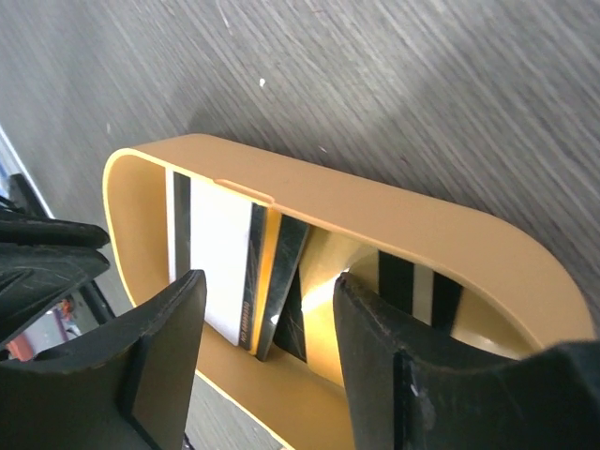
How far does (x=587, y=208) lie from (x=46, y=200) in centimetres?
41.7

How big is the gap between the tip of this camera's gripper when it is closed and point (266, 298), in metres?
0.023

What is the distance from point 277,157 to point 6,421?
0.121 meters

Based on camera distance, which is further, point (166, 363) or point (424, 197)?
point (424, 197)

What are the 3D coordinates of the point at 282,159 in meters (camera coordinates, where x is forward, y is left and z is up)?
(0.149, 0.007, 0.024)

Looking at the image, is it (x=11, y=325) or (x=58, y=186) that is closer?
(x=11, y=325)

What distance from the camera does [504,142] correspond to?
11.2 centimetres

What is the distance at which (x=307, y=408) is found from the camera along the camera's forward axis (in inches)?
6.50

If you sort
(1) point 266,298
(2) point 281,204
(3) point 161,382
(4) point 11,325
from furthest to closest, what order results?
1. (4) point 11,325
2. (1) point 266,298
3. (2) point 281,204
4. (3) point 161,382

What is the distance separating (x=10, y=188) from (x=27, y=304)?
10.46 inches

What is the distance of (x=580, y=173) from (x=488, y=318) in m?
0.045

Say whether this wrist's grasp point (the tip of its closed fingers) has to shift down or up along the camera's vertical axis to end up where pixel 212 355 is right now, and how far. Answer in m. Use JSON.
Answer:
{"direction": "down", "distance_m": 0.041}

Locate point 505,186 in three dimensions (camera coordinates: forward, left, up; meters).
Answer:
(0.116, -0.057, 0.011)

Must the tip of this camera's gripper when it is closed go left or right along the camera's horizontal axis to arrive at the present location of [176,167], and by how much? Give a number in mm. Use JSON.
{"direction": "left", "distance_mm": 31}

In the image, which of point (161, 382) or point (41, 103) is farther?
point (41, 103)

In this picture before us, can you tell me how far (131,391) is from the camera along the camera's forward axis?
2.80 inches

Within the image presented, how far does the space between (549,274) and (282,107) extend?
0.103 metres

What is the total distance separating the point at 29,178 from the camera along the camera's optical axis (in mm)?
386

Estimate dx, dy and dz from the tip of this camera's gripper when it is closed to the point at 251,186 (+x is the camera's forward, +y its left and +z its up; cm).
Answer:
(-2.3, 0.3, 3.2)

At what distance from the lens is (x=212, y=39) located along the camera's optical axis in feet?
0.545

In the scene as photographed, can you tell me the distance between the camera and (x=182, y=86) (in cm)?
18.8

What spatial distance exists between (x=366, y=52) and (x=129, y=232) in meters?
0.139

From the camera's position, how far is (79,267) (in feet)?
0.661

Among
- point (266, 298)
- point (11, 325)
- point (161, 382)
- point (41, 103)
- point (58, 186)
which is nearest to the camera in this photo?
point (161, 382)

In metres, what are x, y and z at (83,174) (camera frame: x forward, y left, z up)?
(0.295, 0.163, 0.038)

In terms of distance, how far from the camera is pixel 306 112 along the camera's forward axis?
0.149m

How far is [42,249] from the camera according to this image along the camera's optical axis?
19.2 cm
